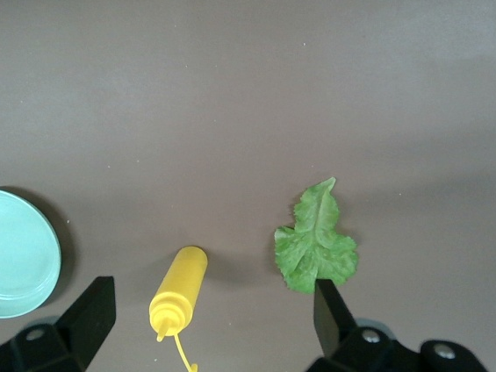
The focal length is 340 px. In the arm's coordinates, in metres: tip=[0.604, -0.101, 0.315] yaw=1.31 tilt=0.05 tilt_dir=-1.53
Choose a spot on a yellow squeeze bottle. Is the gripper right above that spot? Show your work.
Yellow squeeze bottle: pixel (172, 305)
Spot straight below the gripper: (240, 176)
Error right in the image ≈ -0.067 m
Error up in the image ≈ -0.112 m
Image right, in the arm's axes = (cos(yaw), sin(yaw)) = (cos(1.31), sin(1.31)) = (0.258, 0.966)
Image up, in the arm's axes = (-sin(yaw), cos(yaw)) = (-0.966, 0.258)
Move = error right * image right + error up * image up = -0.067 * (0.258, 0.966) + (-0.112) * (-0.966, 0.258) = (0.091, -0.094) m
Target = tip + move = (0.604, -0.101) + (0.091, -0.094) = (0.695, -0.195) m
Length of the move = sqrt(0.091^2 + (-0.094)^2) = 0.131 m
Lined up (within 0.02 m)? 0.131 >= 0.02, so no
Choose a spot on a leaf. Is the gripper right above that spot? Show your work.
Leaf: pixel (311, 253)
Spot straight below the gripper: (240, 176)
Error right in the image ≈ 0.099 m
Error up in the image ≈ -0.109 m
Image right, in the arm's axes = (cos(yaw), sin(yaw)) = (cos(1.31), sin(1.31)) = (0.258, 0.966)
Image up, in the arm's axes = (-sin(yaw), cos(yaw)) = (-0.966, 0.258)
Move = error right * image right + error up * image up = 0.099 * (0.258, 0.966) + (-0.109) * (-0.966, 0.258) = (0.131, 0.068) m
Target = tip + move = (0.604, -0.101) + (0.131, 0.068) = (0.735, -0.033) m
Length of the move = sqrt(0.131^2 + 0.068^2) = 0.148 m
Lined up (within 0.02 m)? 0.148 >= 0.02, so no
